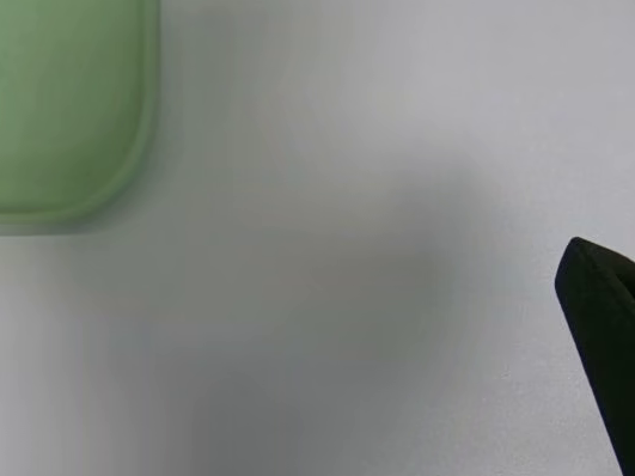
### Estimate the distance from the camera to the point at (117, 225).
23.2 centimetres.

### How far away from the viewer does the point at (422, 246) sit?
22.0 centimetres.

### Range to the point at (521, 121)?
21.9 centimetres.

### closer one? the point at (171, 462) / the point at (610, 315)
The point at (610, 315).

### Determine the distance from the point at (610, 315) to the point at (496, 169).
11.2 centimetres.

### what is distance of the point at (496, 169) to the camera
21.9 centimetres.

